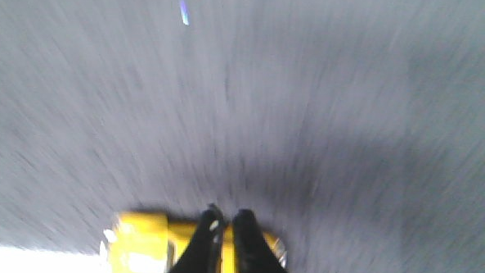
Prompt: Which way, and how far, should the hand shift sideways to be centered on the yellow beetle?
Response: left 1.9 inches

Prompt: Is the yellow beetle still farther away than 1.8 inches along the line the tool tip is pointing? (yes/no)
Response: yes

